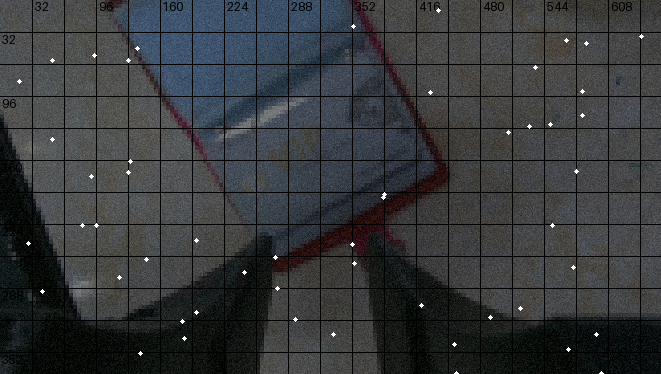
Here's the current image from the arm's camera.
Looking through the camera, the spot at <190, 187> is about 19.5 centimetres away.
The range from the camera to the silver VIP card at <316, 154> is 17.6 centimetres.
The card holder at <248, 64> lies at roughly 17.5 centimetres from the camera.
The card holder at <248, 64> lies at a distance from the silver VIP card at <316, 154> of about 5.3 centimetres.
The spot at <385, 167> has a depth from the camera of 17.6 centimetres.
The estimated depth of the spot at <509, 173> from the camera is 19.3 centimetres.
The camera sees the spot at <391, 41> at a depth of 18.2 centimetres.
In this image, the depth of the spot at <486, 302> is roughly 20.4 centimetres.
